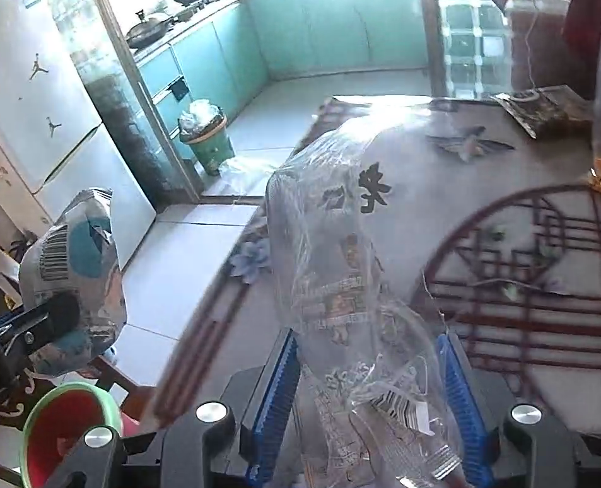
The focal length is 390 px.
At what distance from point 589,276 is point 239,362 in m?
0.36

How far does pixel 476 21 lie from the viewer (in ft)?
2.87

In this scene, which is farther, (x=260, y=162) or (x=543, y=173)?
(x=260, y=162)

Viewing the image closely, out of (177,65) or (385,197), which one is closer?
(385,197)

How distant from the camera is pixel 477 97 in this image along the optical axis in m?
1.06

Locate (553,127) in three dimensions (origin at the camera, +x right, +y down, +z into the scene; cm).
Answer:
(34.6, -16.7, 43.9)

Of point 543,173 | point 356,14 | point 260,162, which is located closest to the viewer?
point 543,173

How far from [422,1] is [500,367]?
997 mm

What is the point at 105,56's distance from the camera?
1452 millimetres

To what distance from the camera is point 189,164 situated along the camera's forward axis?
193.3cm

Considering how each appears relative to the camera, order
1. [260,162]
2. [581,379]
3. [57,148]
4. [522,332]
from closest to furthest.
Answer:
[581,379]
[522,332]
[57,148]
[260,162]

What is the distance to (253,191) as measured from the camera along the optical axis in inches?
73.27

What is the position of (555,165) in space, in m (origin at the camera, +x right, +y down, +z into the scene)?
(0.332, -0.106, 0.423)

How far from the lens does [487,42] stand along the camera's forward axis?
2.992ft

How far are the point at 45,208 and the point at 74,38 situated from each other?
2.601 feet

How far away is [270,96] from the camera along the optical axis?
2.66m

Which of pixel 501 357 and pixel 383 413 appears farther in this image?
pixel 501 357

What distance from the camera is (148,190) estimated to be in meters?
1.97

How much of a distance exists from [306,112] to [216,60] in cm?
69.8

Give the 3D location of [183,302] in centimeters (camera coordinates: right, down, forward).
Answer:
(-47.6, 23.3, 150.4)

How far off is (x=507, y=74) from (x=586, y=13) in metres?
0.35

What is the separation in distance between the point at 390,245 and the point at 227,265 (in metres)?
0.20

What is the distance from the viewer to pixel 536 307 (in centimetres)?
30.9
